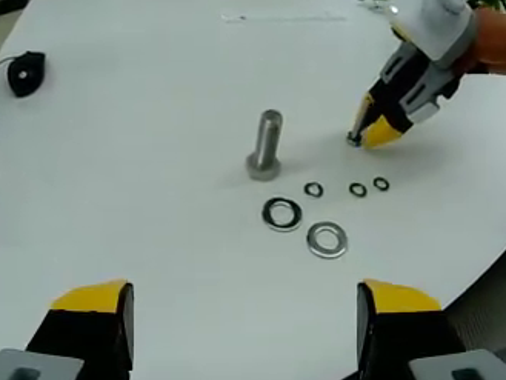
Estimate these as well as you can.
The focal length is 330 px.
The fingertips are 0.114 m off the tabletop.
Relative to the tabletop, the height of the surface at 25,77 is 0.024 m.
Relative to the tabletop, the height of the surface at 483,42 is 0.170 m.
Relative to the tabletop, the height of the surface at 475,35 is 0.174 m.
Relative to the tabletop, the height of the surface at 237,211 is 0.000 m.
